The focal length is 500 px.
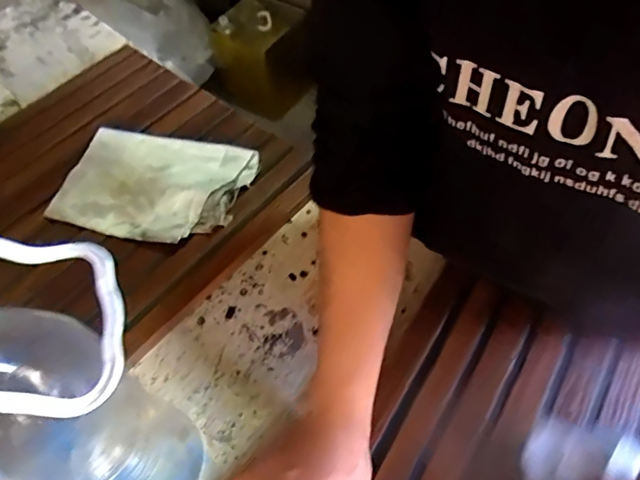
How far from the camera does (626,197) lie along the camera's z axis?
23.6 centimetres

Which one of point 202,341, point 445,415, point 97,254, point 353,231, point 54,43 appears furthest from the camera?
point 54,43

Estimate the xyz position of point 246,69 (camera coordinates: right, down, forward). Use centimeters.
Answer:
(-27.0, -62.8, 183.2)

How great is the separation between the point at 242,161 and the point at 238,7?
1593mm

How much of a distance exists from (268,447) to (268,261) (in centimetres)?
18.1

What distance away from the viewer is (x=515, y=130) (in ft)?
0.80

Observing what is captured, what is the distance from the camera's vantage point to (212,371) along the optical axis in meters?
0.44

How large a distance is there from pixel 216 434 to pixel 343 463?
0.12 m

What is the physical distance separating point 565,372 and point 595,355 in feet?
0.10

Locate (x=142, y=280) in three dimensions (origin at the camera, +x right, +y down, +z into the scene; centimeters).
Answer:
(-17.0, 3.9, 47.8)

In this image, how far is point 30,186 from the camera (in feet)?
1.84

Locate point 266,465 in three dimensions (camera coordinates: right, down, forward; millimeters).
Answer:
(-39, 167, 369)

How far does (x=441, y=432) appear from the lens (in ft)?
1.27

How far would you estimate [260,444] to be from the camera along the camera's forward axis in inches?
15.82

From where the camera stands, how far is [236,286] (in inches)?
19.18

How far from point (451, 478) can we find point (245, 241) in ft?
0.92

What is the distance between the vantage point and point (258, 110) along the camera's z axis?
178.4 centimetres

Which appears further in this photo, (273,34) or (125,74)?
(273,34)

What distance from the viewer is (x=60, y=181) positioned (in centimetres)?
55.4

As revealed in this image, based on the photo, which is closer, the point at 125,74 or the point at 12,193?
the point at 12,193

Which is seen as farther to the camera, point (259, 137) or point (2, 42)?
point (2, 42)

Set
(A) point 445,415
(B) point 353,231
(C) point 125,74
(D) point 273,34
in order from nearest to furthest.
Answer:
(B) point 353,231, (A) point 445,415, (C) point 125,74, (D) point 273,34

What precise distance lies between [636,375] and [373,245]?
245mm
